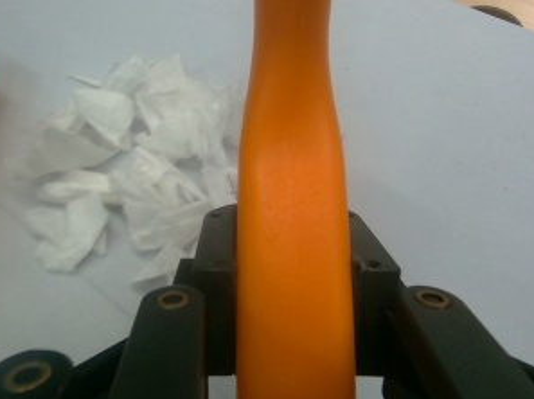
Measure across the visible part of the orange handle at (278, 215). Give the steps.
Physical size ≈ 2.3 cm
Opposite edges: (238, 215), (347, 215)
Size in the image = 347 − 238 = 109 px
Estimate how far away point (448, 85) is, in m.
0.243
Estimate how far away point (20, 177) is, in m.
0.231
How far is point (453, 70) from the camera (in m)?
0.248
